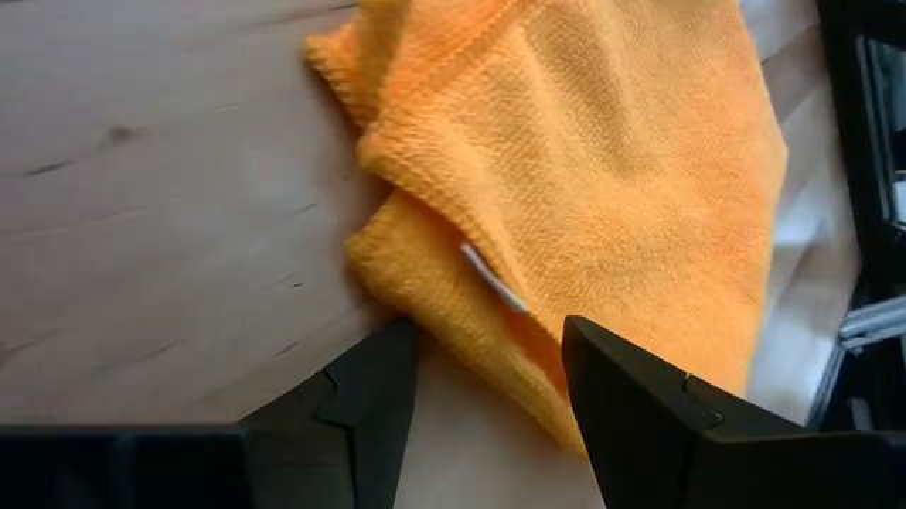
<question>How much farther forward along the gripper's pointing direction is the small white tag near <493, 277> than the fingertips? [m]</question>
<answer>0.005 m</answer>
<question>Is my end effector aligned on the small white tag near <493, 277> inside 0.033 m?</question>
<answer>yes</answer>
